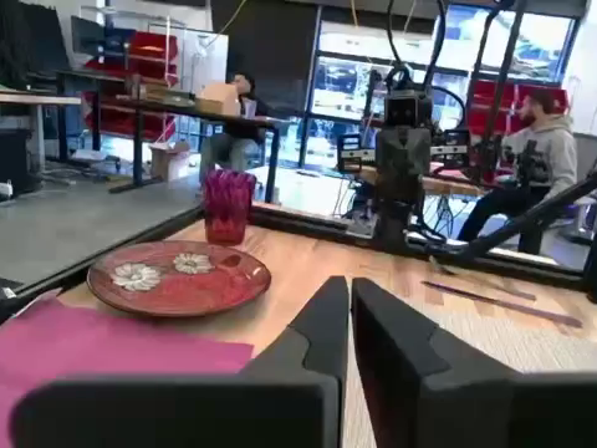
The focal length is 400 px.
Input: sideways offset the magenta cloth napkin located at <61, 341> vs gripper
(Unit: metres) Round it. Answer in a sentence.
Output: The lateral offset of the magenta cloth napkin located at <61, 341> from the gripper fingertips is 0.26 metres left.
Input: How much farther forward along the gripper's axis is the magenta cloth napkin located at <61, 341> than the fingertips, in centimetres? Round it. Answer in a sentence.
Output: Measured along the approach axis, the fingertips are short of the magenta cloth napkin located at <61, 341> by 23 centimetres.
